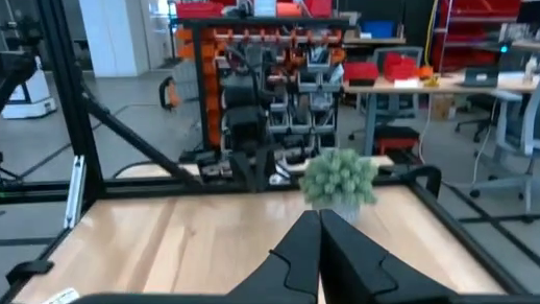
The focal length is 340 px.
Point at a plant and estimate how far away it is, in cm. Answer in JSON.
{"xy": [337, 180], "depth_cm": 57.8}
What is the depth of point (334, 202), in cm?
58.5
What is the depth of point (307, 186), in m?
0.608
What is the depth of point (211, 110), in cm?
253.1
